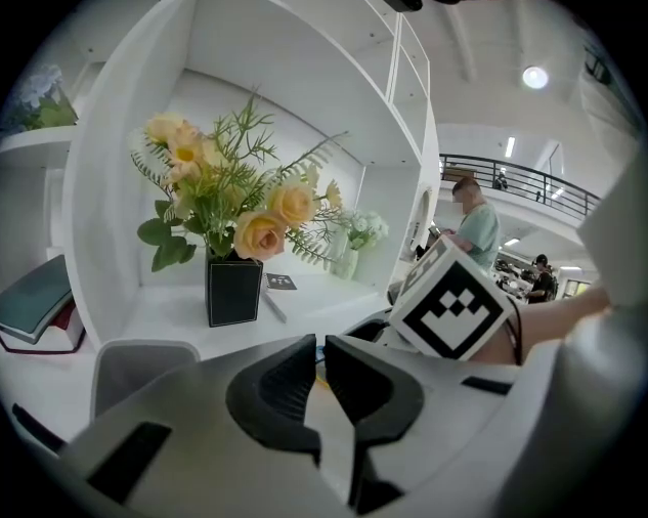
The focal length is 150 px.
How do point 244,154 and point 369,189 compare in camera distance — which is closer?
point 244,154

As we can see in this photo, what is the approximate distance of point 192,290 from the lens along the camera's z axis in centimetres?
29.0

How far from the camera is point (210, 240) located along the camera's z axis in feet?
0.374

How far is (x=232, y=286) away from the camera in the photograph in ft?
0.729

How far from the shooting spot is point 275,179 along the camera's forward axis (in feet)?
0.351

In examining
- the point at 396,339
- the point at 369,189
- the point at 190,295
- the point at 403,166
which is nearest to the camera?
the point at 396,339

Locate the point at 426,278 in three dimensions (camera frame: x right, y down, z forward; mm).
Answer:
(64, 12, 86)

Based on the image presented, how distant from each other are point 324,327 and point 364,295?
232 millimetres

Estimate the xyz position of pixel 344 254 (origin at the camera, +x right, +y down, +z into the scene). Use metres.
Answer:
(0.082, -0.018, 0.612)

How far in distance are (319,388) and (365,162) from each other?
72.2 cm

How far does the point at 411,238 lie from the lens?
1.223m

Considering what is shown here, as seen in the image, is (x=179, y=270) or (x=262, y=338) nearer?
(x=262, y=338)

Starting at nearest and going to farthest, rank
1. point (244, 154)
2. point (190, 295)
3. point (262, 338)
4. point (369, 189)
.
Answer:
point (262, 338) → point (190, 295) → point (244, 154) → point (369, 189)

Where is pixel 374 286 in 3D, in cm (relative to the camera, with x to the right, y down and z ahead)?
(19.9, 10.8, 59.2)

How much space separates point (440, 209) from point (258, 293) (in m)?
4.686

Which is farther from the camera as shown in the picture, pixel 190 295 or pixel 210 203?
pixel 190 295

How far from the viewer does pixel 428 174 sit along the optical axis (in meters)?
1.316

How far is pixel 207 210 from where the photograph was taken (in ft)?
0.381

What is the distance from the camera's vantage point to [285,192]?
0.103 m

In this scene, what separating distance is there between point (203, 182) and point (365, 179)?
651mm

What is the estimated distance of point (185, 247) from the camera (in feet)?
0.418

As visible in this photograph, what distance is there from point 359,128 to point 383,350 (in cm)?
51.5

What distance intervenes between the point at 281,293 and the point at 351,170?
21.06 inches
